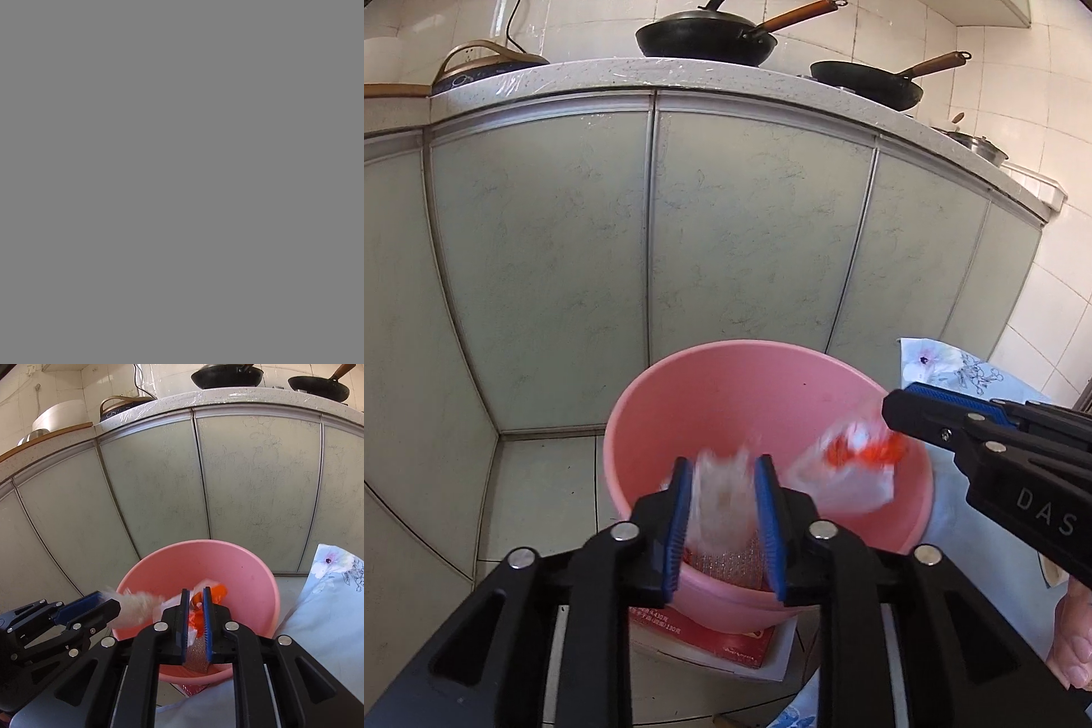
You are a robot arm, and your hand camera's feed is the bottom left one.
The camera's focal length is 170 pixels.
the surface at 74,610 distance from lens (inches)	5.1
range the surface at 270,434 to the surface at 102,432 (inches)	22.4
distance the surface at 67,532 to the surface at 109,581 (inches)	11.3
